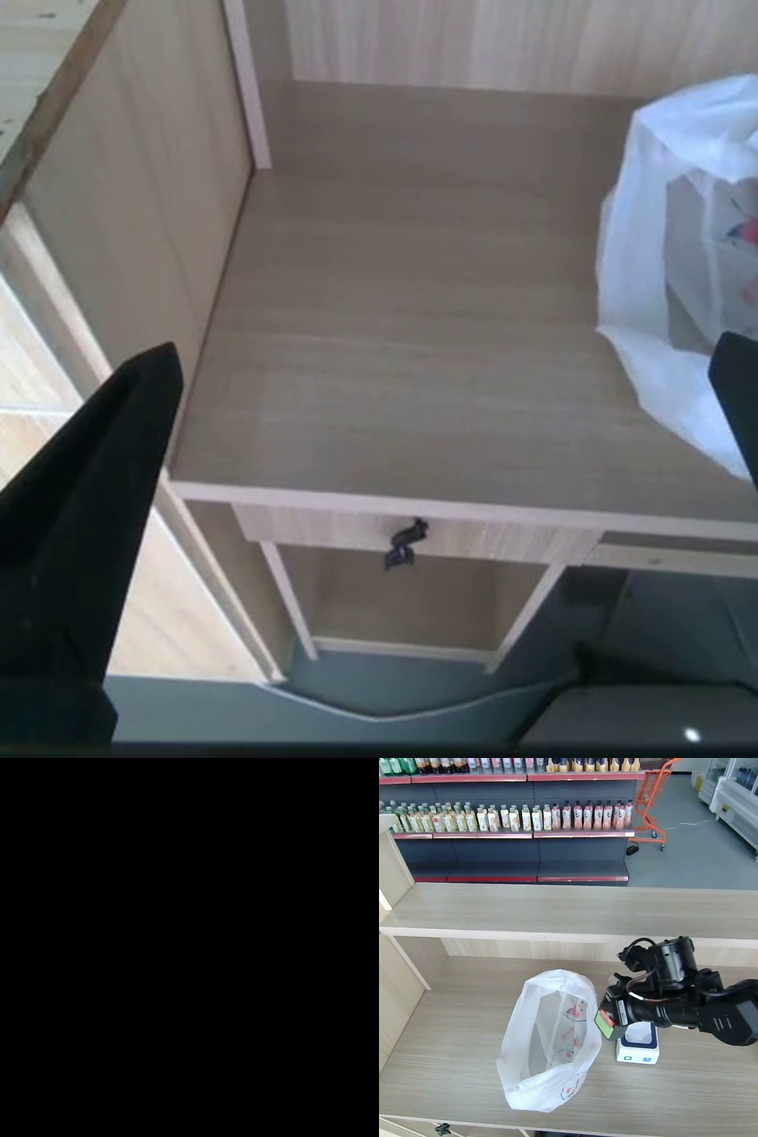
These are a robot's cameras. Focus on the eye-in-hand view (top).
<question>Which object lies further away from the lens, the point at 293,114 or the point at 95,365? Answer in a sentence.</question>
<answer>That's the point at 293,114.</answer>
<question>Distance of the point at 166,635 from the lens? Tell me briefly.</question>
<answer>Maybe 77.9 cm.</answer>
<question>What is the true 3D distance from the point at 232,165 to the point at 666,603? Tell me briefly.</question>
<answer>Approximately 92.7 cm.</answer>
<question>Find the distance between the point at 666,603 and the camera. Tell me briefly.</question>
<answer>Depth: 109.0 cm.</answer>
